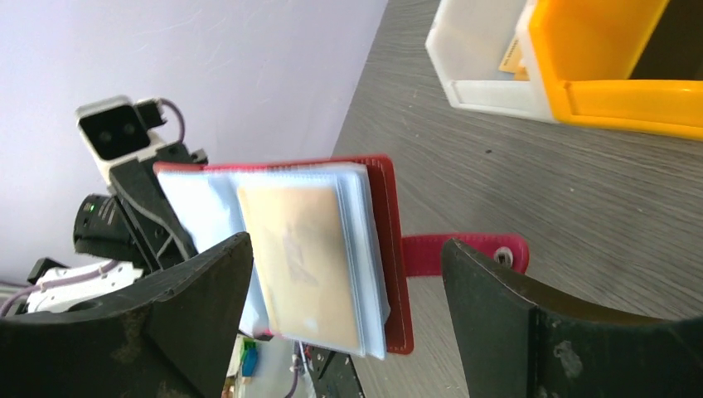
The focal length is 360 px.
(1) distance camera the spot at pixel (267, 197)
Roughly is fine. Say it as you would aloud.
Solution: one hundred sixty-eight millimetres
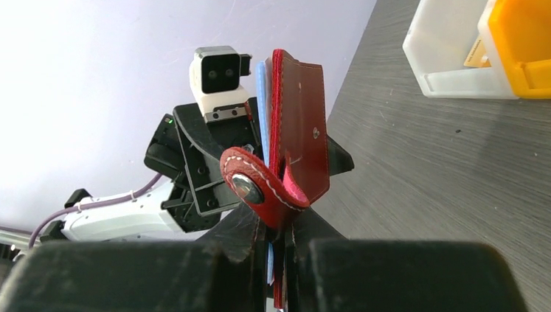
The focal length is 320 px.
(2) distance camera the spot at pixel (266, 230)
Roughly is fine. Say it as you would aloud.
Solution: eighty-five millimetres
